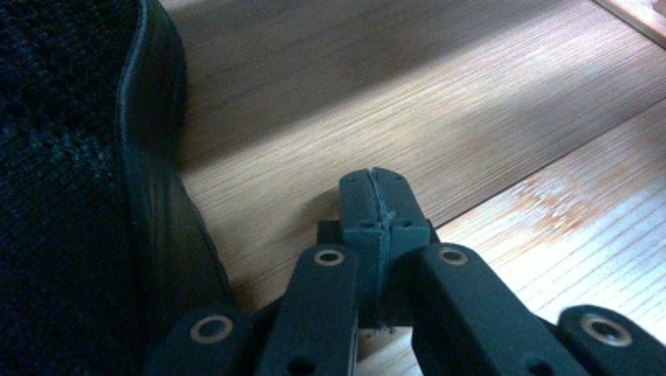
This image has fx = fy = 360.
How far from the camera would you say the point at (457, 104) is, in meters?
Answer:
0.135 m
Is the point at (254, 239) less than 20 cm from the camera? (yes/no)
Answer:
yes
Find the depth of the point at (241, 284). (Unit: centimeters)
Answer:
11.0 cm
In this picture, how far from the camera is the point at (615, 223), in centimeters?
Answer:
11.2 cm
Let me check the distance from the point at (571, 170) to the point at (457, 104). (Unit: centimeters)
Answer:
4.5 cm
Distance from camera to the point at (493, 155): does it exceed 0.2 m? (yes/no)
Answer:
no
